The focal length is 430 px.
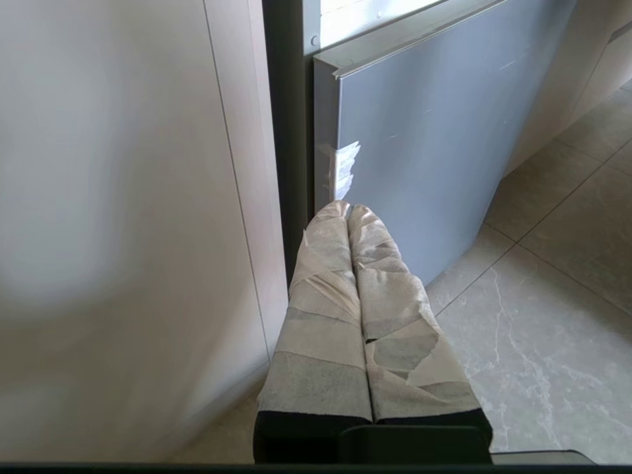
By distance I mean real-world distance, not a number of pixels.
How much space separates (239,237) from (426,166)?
35.3 centimetres

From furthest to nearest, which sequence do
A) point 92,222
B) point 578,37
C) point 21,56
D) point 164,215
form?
point 578,37
point 164,215
point 92,222
point 21,56

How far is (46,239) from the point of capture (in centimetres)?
44.1

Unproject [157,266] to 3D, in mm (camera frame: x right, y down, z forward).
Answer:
(-213, 40, 576)

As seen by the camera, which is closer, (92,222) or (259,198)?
(92,222)

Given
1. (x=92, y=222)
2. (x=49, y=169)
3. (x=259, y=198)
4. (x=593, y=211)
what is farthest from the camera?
(x=593, y=211)

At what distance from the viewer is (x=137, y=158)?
45.8 cm

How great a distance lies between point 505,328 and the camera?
119.3cm

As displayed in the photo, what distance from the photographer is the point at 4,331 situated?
1.540 feet

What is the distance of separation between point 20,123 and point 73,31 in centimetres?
8.9

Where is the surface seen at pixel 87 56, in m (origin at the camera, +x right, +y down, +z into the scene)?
(-0.194, -0.154, 0.365)

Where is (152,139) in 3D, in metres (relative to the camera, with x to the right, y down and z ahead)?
(-0.174, -0.104, 0.457)

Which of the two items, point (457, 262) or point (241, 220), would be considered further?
point (457, 262)

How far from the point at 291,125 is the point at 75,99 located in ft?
0.930

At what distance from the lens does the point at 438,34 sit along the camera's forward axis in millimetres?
566

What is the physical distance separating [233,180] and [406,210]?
373 mm

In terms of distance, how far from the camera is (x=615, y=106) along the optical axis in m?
1.915

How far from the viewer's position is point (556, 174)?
5.303 feet

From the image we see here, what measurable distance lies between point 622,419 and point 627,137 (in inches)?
48.93

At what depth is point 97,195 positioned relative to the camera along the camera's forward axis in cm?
45.1

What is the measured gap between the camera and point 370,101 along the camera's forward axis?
0.545 m

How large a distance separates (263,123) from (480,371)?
886 mm

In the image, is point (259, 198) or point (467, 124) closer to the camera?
point (259, 198)
